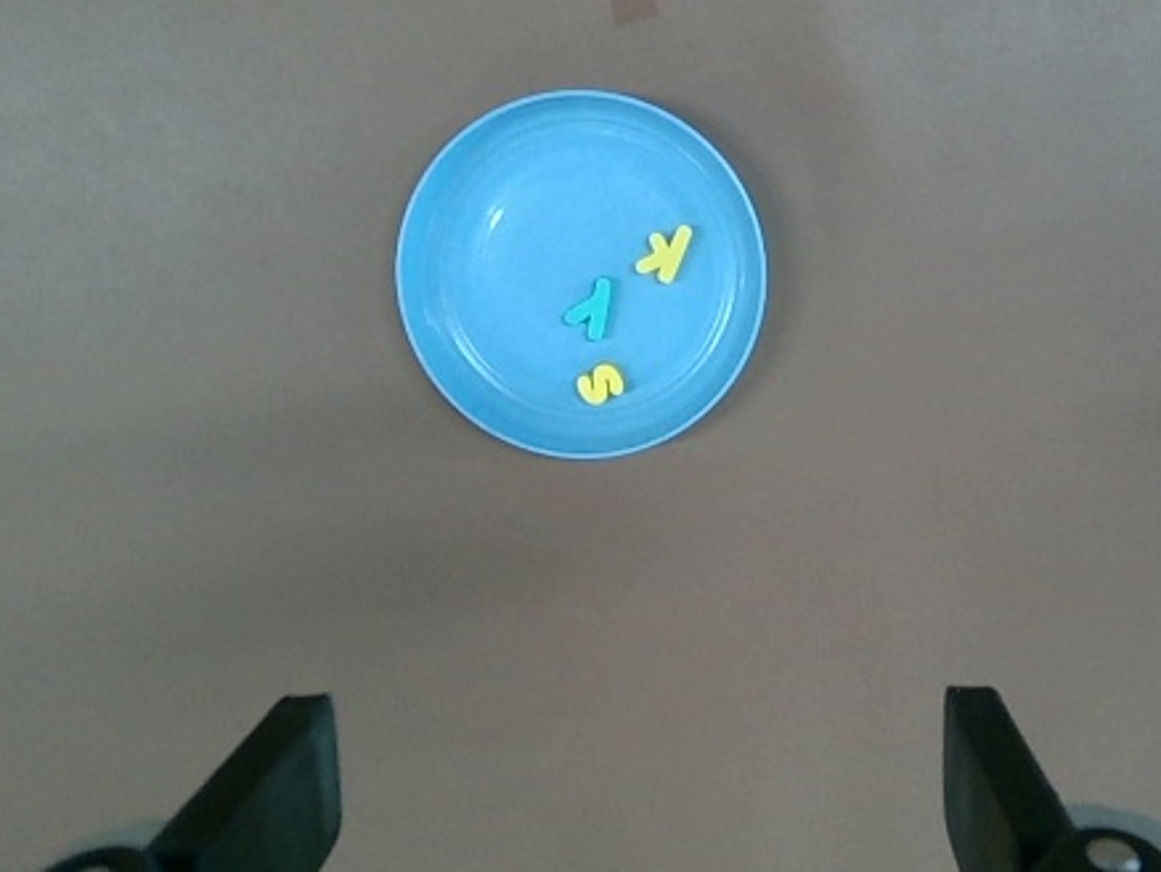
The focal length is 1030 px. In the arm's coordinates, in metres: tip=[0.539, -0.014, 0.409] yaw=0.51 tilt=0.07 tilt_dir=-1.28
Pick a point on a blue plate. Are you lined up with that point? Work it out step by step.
Blue plate: pixel (547, 197)
Going straight down, the gripper lands at: (704, 316)
Offset right in the picture ≈ -0.085 m
Offset up in the picture ≈ 0.067 m
Picture right, in the arm's axes = (cos(yaw), sin(yaw)) = (cos(0.51), sin(0.51)) = (0.873, 0.488)
Picture up, in the arm's axes = (-sin(yaw), cos(yaw)) = (-0.488, 0.873)
Move = offset right × picture right + offset up × picture up = -0.085 × (0.873, 0.488) + 0.067 × (-0.488, 0.873) = (-0.107, 0.017) m
Target = tip + move = (0.539, -0.014) + (-0.107, 0.017) = (0.432, 0.003) m
Length of the move = √((-0.107)² + 0.017²) = 0.108 m
Lined up (within 0.02 m)? 0.108 ≥ 0.02, so no
